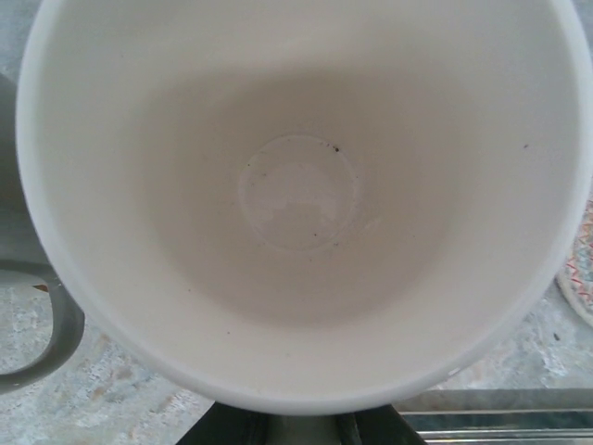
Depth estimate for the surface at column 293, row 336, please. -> 7.1 cm.
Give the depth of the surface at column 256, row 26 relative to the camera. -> 8.1 cm.
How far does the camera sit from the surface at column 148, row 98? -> 7.6 cm.
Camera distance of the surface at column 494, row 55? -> 6.1 cm.
